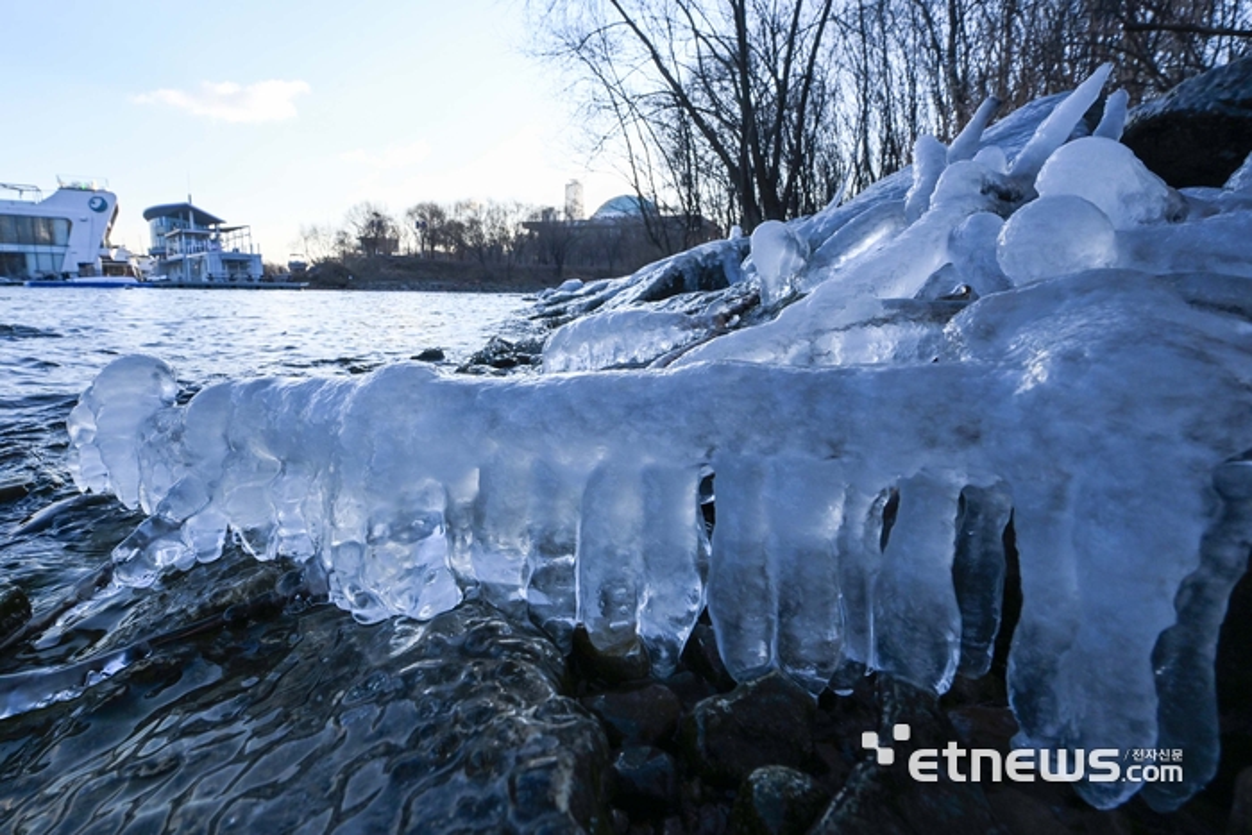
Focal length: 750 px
the ice-covered rock at (617, 340) farther than the dark rock at (752, 730) by: 35 inches
the spot at pixel (1174, 397) depth (from camera): 24 inches
the spot at pixel (564, 403) z distance from camera: 29 inches
the spot at pixel (866, 700) depth: 29 inches
depth to the spot at pixel (836, 551): 27 inches
